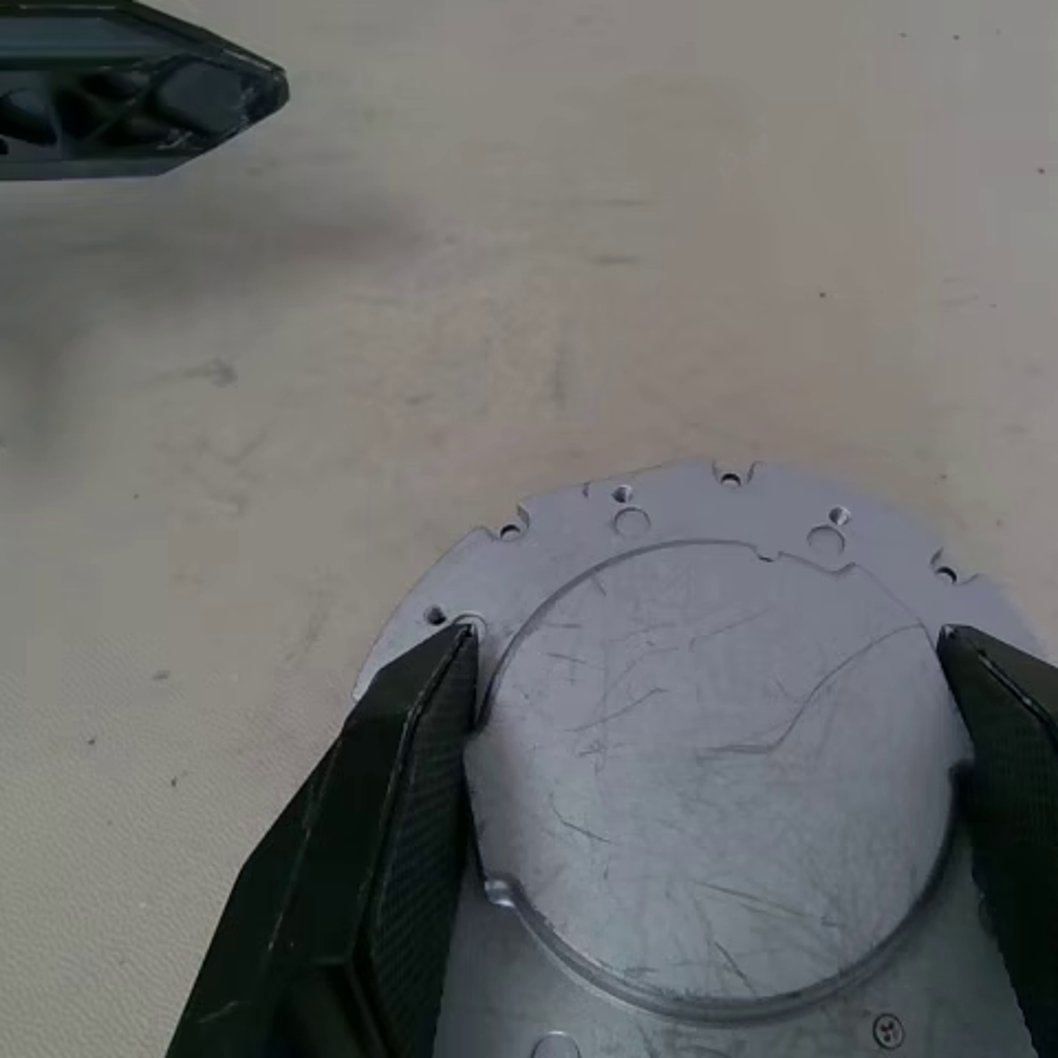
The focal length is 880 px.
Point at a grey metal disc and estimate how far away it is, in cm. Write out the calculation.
Location: (710, 759)
Edge pixels: (496, 534), (922, 897)
Size in the image = √((922 − 496)² + (897 − 534)²) = 560 px
Physical size ≈ 6.5 cm
Depth = focal length × physical size ÷ size in the image = 880 × 6.5 ÷ 560 = 10.2 cm
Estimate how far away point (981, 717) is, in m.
0.09
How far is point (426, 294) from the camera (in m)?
0.18
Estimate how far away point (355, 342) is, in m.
0.17
